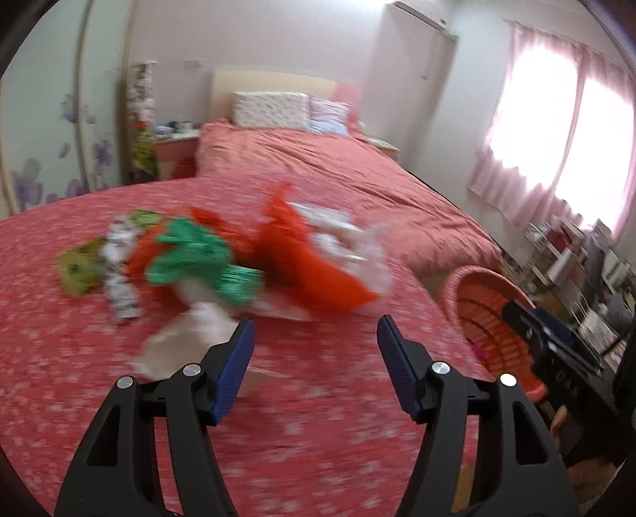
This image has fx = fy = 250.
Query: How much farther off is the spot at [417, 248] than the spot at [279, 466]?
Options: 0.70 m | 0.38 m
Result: 0.70 m
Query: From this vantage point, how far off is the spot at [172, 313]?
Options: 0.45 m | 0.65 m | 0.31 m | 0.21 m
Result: 0.21 m
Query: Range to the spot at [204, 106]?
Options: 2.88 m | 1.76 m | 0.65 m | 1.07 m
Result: 1.76 m
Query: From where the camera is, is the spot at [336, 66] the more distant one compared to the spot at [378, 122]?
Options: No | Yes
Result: No
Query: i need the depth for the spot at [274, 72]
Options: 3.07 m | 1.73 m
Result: 1.73 m
